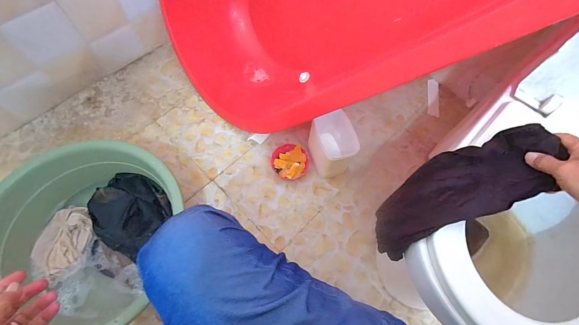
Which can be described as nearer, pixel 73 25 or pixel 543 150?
pixel 543 150

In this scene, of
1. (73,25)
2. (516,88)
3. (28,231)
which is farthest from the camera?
(73,25)

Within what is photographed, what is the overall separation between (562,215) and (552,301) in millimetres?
172

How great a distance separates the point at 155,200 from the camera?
2.437ft

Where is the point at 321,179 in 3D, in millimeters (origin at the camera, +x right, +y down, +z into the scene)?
(102, 53, 867)

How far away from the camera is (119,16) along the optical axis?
87.3 cm

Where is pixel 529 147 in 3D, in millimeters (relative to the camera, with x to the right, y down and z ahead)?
(355, -21, 406)

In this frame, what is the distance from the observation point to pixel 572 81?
462 mm

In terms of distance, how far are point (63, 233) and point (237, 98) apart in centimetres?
62.5

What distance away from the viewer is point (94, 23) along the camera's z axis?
837 millimetres

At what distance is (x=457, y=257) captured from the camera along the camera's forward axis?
0.40 metres

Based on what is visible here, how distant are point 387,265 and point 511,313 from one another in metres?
0.40

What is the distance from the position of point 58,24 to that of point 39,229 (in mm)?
574

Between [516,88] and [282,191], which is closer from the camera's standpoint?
[516,88]

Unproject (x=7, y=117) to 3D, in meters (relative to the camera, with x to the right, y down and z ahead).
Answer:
(-1.047, -0.166, 1.021)

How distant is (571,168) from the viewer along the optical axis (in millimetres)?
348

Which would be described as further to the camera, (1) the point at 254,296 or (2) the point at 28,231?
(2) the point at 28,231

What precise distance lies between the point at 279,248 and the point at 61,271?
21.60 inches

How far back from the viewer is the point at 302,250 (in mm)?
776

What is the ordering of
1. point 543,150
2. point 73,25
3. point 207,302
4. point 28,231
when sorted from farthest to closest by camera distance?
point 73,25
point 28,231
point 543,150
point 207,302

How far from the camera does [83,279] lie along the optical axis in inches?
27.24

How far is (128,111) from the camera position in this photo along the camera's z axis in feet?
3.10

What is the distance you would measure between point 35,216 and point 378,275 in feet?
3.01
